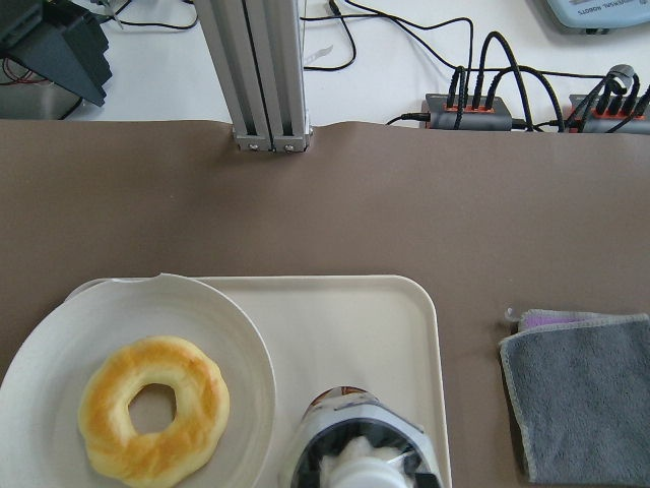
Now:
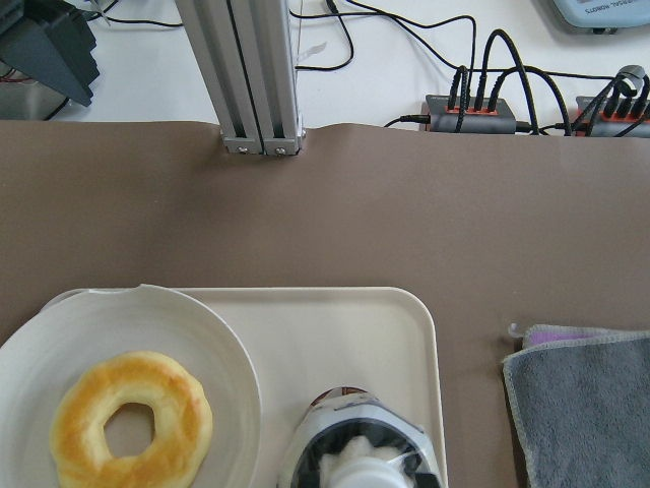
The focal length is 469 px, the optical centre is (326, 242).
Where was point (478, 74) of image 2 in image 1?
[476, 74]
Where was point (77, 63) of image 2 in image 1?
[91, 65]
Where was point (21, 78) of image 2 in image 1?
[37, 80]
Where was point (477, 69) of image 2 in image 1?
[475, 69]
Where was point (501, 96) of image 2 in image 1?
[497, 94]
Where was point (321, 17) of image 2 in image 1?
[324, 19]
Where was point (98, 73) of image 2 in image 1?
[110, 74]
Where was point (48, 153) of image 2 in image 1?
[67, 151]
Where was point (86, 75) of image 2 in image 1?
[100, 76]
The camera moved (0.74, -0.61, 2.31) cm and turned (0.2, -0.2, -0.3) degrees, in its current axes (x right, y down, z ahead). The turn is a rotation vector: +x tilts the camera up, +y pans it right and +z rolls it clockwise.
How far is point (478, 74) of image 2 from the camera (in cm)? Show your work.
Same point in image 1: (476, 74)
Lens distortion: small
With the camera's turn undone = (476, 74) rotated by (-0.2, 0.2, 0.3) degrees = (478, 76)
Disparity in y = 76 - 74 = 2 px, too small to triangulate
Depth by eye ≈ 53.3 cm
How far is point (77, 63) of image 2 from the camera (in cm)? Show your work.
Same point in image 1: (91, 65)
Lens distortion: small
With the camera's turn undone = (91, 65) rotated by (-0.2, 0.2, 0.3) degrees = (94, 66)
Disparity in x = 94 - 77 = 17 px
Pixels from centre = 94 - 326 = -232 px
Depth = (focal length × move right - pixels from centre × move ahead) / disparity = (469 × 0.74 - (-232) × 2.31) / 17 = (347.06 - (-535.92)) / 17 = 882.98 / 17 = 51.9 cm
